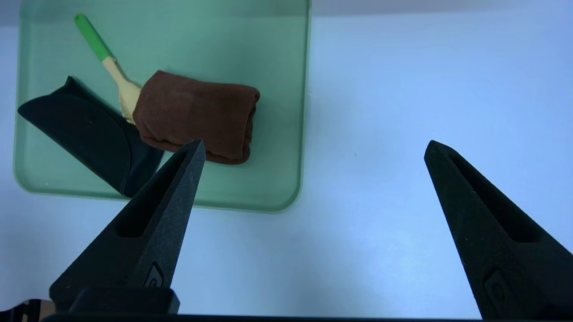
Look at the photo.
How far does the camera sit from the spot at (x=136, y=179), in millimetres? 333
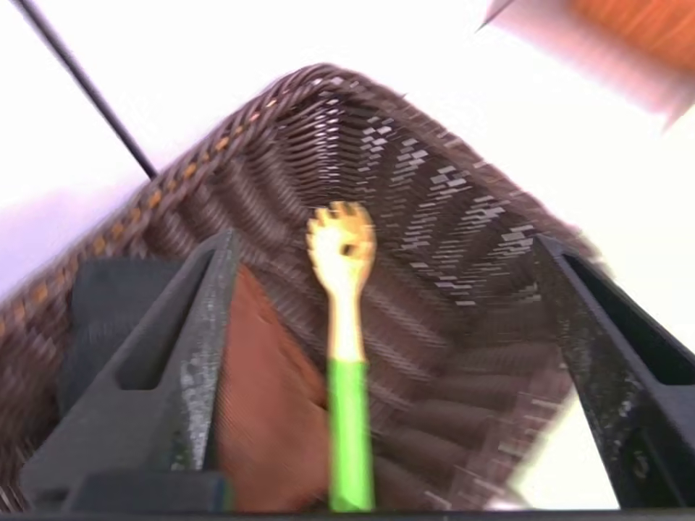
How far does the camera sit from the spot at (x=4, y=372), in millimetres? 201
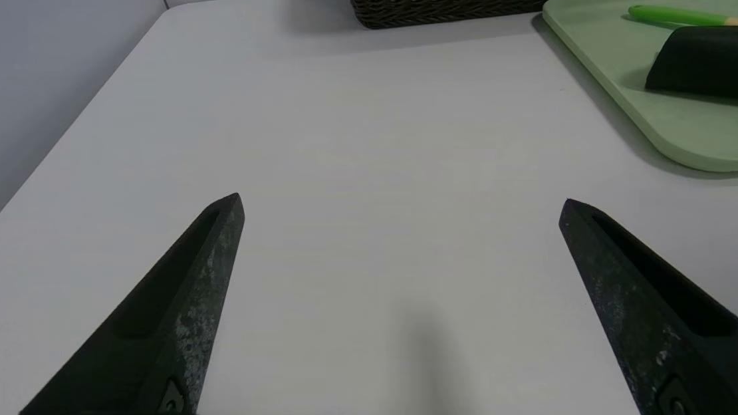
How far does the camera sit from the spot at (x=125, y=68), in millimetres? 431
